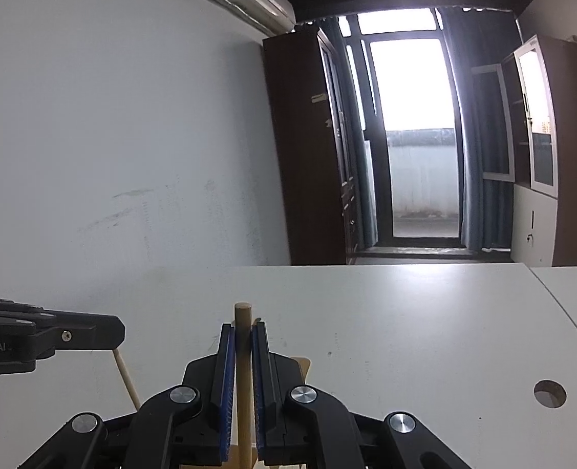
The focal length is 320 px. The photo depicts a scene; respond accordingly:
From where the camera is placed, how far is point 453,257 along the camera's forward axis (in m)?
2.34

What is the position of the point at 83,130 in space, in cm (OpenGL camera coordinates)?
(-53.8, 29.4, -68.8)

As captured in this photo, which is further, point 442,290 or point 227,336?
point 442,290

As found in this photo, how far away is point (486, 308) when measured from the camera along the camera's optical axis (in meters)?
0.46

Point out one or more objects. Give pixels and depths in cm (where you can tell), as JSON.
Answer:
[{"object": "thin pale chopstick", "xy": [126, 380]}, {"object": "thicker wooden stick", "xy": [243, 385], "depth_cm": 11.0}]

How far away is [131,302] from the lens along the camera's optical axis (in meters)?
0.66

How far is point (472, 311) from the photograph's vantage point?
0.46 meters

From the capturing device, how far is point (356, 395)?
0.33 meters

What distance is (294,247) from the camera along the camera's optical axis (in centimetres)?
207.0

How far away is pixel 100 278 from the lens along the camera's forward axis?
742 mm

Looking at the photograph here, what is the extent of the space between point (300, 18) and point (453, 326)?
8.046ft

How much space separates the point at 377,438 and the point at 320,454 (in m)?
0.02

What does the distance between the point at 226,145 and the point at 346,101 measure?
1.34 meters

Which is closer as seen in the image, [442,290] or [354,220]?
[442,290]

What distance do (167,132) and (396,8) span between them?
2.06 metres

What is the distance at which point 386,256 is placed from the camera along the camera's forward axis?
254.6 centimetres

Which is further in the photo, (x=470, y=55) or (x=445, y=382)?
(x=470, y=55)

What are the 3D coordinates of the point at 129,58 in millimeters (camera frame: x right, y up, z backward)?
(-496, 595, -821)
